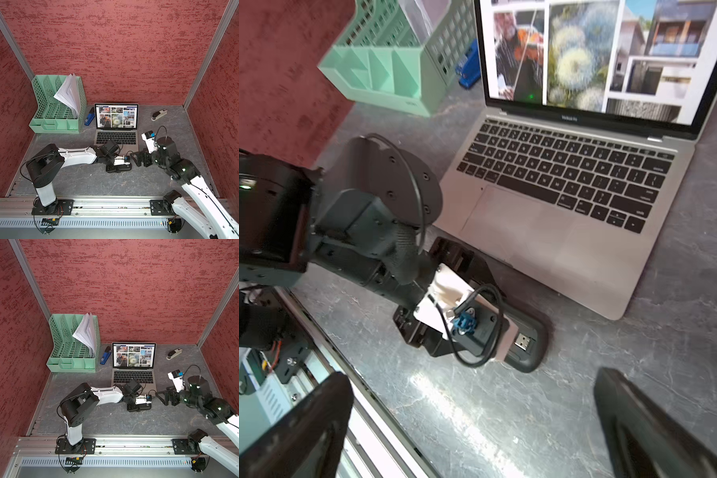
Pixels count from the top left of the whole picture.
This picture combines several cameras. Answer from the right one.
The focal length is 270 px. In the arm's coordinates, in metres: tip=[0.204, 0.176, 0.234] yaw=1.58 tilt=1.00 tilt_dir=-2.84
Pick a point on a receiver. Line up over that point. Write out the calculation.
Receiver: at (523, 342)
Where the gripper would land: (559, 382)
Gap right in the image ~ -0.030 m
Gap up in the image ~ 0.034 m
Image right, in the arm's axes = (cos(yaw), sin(yaw)) = (cos(1.58), sin(1.58)) = (-0.009, 1.000)
Image up, in the arm's axes = (-sin(yaw), cos(yaw)) = (-1.000, -0.009)
Move = gap right * image right + gap up * image up = -0.030 * (-0.009, 1.000) + 0.034 * (-1.000, -0.009) = (-0.034, -0.030) m
New position = tip + move = (0.204, 0.176) + (-0.034, -0.030) = (0.170, 0.146) m
Distance to move = sqrt((-0.034)**2 + (-0.030)**2) = 0.045 m
Already lined up (within 0.02 m)? 0.045 >= 0.02, so no
